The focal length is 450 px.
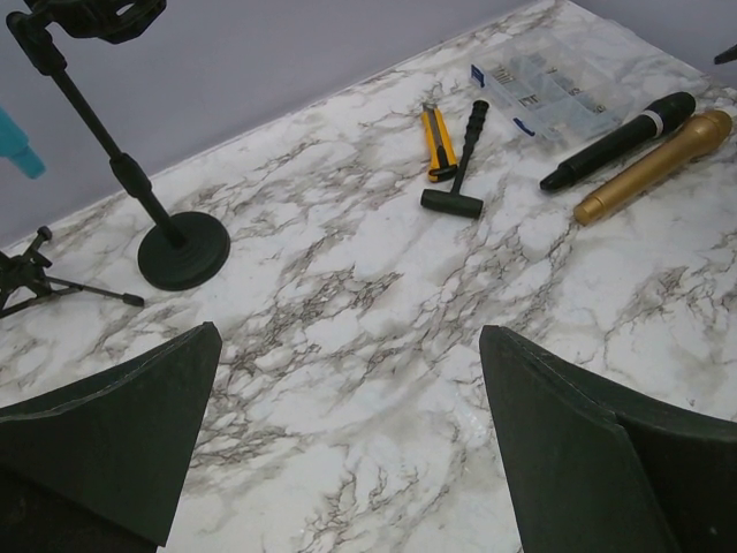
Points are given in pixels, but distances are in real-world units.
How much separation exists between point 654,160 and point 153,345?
0.607 m

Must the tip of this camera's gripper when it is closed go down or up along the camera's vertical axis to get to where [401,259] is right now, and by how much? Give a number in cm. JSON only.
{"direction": "up", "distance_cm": 4.4}

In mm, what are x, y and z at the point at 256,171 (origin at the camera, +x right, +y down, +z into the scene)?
(-157, -151, 611)

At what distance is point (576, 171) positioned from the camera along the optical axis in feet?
1.739

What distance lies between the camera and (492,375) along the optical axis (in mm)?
137

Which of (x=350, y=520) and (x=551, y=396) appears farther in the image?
(x=350, y=520)

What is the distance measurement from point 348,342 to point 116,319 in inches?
10.50

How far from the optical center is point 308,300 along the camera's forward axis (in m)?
0.499

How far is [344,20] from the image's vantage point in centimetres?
62.3

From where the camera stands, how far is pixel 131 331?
1.628 feet

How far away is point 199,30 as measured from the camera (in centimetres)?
53.4

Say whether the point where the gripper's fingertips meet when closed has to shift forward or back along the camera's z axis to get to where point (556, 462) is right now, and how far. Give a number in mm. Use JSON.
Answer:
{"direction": "back", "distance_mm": 57}

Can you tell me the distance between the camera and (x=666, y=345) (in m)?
0.440

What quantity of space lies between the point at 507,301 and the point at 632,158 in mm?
274

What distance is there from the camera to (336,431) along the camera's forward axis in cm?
42.2

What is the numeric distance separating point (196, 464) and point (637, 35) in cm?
88.0

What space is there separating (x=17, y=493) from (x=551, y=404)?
0.308 ft

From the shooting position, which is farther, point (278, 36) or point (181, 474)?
point (278, 36)

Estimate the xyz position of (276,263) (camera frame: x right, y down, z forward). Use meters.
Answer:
(-0.111, -0.022, 0.529)

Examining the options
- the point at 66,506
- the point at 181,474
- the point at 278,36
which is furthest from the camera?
the point at 278,36

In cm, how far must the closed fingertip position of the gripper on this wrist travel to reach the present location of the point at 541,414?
6.7

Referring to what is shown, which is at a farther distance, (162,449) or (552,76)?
(552,76)

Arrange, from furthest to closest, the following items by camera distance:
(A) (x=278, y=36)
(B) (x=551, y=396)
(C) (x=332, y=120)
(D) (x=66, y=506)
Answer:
1. (C) (x=332, y=120)
2. (A) (x=278, y=36)
3. (B) (x=551, y=396)
4. (D) (x=66, y=506)

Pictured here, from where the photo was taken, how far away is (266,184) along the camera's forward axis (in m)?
0.596

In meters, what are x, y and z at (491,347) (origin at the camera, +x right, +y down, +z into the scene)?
(0.037, 0.020, 0.138)

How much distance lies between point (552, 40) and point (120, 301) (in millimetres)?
729

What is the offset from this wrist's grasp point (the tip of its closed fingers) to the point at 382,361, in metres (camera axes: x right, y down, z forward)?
(0.018, 0.061, 0.306)
